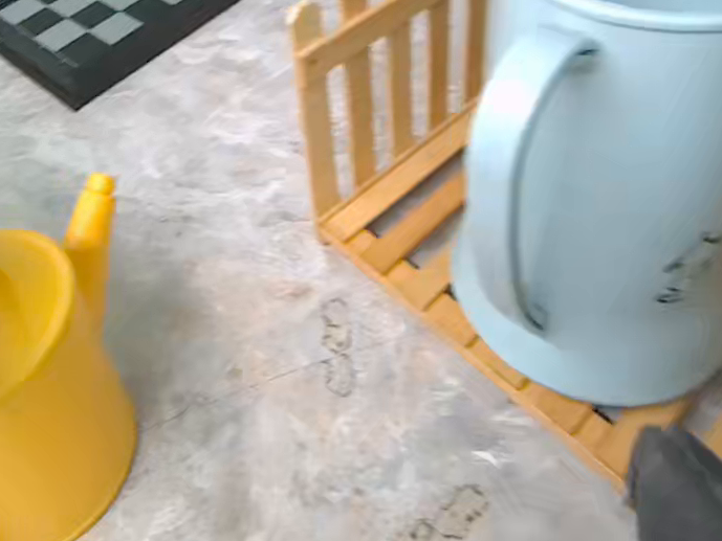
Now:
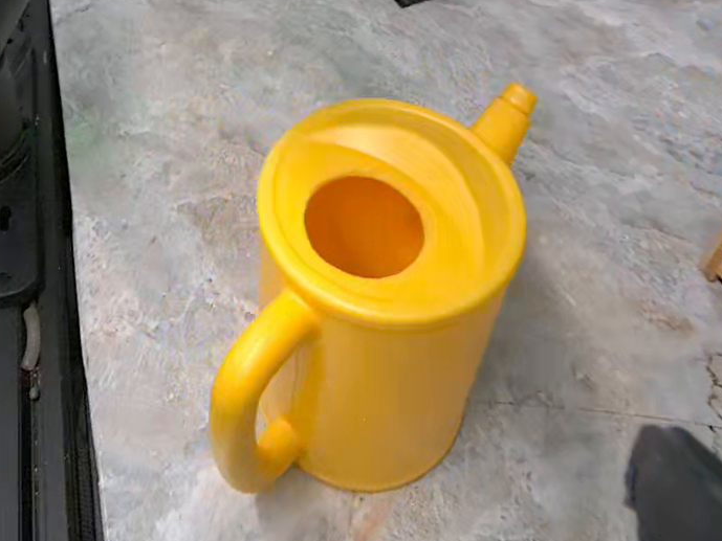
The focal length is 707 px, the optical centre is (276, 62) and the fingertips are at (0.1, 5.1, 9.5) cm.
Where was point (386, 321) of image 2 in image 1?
out of view
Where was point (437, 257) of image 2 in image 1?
[4, 346]
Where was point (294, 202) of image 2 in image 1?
out of view
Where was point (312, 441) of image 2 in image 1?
out of view
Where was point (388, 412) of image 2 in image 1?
[38, 480]
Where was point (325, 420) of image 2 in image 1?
out of view
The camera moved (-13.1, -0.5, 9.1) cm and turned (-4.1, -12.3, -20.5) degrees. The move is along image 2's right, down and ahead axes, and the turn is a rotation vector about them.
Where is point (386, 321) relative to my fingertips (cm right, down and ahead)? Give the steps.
Same point in image 1: out of view, so can't triangulate
Depth ≈ 21.7 cm
Right of the camera ≈ 3.4 cm
Down from the camera ≈ 7.4 cm
Offset = (right, down, depth) − fingertips = (3.4, 7.4, 21.7) − (0.1, 5.1, 9.5) = (3.3, 2.3, 12.2) cm
Between the fingers? no
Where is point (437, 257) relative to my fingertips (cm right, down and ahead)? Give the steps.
Same point in image 1: (4, 346)
Lens distortion: small
Without the rotation = (4, 346) rotated by (4.1, 12.3, 20.5) degrees = (103, 196)
Disparity in x = 103 − 437 = -334 px
Pixels from centre = 103 − 276 = -173 px
Depth = (focal length × move right − pixels from centre × move ahead) / disparity = (707 × (-13.1) − (-173) × 9.1) / (-334) = (-9261.7 − (-1574.3)) / (-334) = -7687.4 / (-334) = 23.0 cm
Right of the camera ≈ 5.2 cm
Down from the camera ≈ 5.9 cm
Offset = (right, down, depth) − fingertips = (5.2, 5.9, 23.0) − (0.1, 5.1, 9.5) = (5.1, 0.8, 13.5) cm
Between the fingers? no
